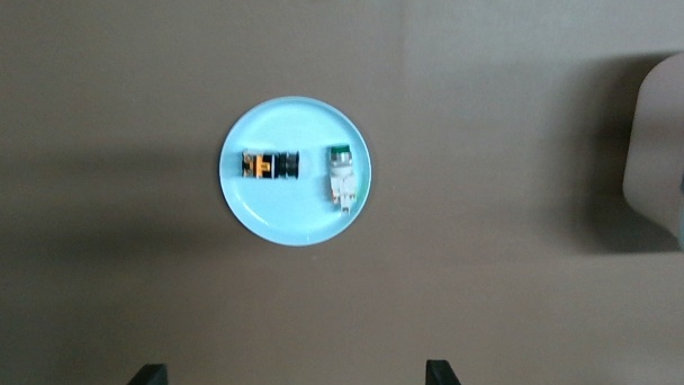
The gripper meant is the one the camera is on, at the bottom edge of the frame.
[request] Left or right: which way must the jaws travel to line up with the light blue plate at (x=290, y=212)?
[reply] Left.
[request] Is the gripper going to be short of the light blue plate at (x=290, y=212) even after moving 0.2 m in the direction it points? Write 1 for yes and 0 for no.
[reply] 1
